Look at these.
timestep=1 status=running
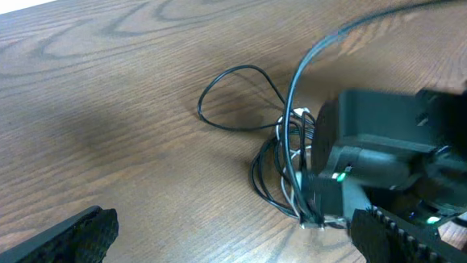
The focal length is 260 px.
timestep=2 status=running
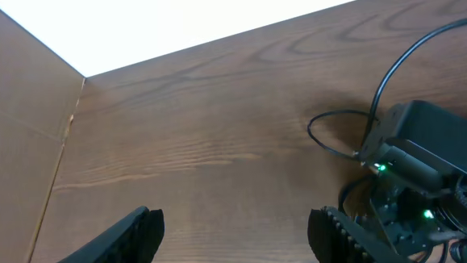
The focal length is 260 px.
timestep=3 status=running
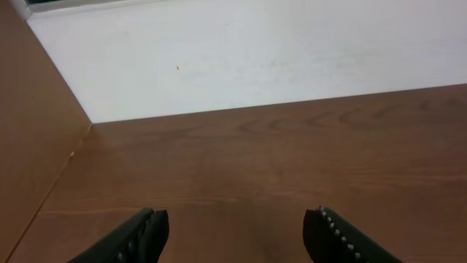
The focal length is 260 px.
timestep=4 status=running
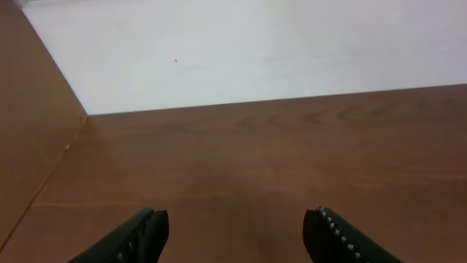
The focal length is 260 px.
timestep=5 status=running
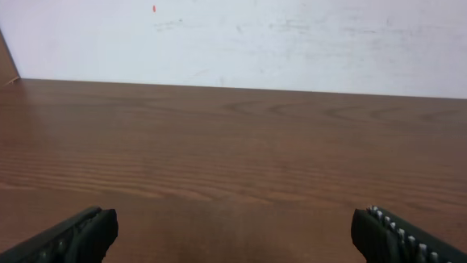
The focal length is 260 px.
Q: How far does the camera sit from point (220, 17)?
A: 54.4 centimeters
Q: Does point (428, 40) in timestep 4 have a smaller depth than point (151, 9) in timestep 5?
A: no
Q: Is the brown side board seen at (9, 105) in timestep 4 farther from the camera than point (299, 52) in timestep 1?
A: yes
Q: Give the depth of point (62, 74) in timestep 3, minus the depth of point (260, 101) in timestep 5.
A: 22.2 centimeters
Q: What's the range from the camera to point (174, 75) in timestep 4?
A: 79.4 centimeters
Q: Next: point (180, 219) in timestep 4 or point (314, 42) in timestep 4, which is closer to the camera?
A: point (180, 219) in timestep 4
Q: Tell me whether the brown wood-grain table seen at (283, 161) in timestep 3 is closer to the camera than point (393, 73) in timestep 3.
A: yes
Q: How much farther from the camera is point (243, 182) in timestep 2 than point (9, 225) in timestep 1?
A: 17.6 centimeters
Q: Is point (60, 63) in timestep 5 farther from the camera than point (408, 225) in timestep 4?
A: yes
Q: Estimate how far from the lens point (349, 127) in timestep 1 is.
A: 15.4 centimeters
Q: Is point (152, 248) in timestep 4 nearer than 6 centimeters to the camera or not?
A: no
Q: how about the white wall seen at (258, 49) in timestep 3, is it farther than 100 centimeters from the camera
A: no
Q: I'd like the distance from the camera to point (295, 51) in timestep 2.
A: 59.1 centimeters
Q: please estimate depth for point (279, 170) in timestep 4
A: 64.6 centimeters
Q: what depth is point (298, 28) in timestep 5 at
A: 54.5 centimeters
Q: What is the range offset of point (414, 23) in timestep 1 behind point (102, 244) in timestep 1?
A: 54.4 centimeters
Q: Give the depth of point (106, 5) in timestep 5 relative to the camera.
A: 54.4 centimeters
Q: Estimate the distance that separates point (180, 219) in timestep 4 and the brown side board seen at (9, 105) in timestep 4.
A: 49.2 centimeters
